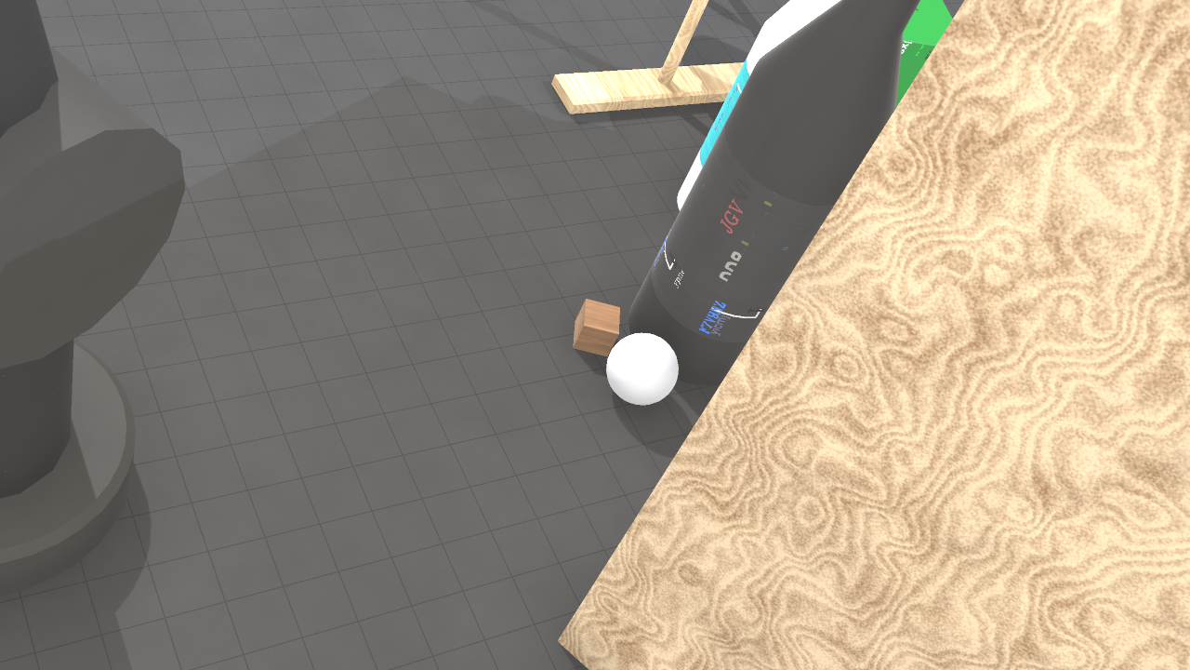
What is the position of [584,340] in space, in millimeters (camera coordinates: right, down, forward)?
(-6, 3, 740)

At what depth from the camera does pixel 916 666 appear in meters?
0.487

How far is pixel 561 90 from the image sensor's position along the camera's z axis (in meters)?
0.878

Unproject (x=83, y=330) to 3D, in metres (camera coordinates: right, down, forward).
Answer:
(-0.185, -0.002, 0.474)

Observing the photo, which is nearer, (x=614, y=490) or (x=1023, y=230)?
(x=1023, y=230)

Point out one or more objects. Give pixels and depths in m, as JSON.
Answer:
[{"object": "block", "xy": [596, 328], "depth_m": 0.732}]

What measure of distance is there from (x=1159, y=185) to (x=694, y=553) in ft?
0.823

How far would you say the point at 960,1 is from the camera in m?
1.146

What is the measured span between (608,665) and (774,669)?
0.326ft

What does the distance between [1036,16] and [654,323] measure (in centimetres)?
41.6

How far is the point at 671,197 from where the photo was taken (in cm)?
85.6

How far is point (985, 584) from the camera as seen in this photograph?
1.470ft

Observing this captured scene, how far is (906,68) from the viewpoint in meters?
0.772

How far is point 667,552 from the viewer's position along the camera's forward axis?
0.542 metres

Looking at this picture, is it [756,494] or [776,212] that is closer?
[756,494]

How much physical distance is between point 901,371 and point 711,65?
1.832 ft

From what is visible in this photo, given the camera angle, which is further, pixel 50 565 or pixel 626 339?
pixel 626 339

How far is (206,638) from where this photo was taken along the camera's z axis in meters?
0.571
